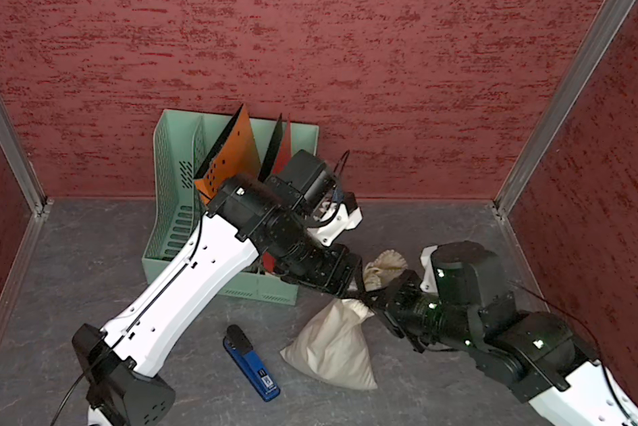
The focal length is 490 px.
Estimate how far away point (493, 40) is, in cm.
94.3
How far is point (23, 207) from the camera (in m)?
1.23
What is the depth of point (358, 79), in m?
1.00
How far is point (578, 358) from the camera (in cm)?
47.1
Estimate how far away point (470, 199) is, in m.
1.25
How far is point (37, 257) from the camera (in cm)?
114.1
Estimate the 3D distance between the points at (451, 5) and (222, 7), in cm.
41.6
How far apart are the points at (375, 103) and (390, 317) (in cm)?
59.1
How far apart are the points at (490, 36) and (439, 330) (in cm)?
66.4
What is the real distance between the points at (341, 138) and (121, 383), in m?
0.82
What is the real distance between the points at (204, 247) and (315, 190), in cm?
16.6
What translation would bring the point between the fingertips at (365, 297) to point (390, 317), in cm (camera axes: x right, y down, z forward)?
0.8, 1.4, -10.1
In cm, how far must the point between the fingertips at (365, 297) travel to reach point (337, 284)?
10.3
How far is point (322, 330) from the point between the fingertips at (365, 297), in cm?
10.8
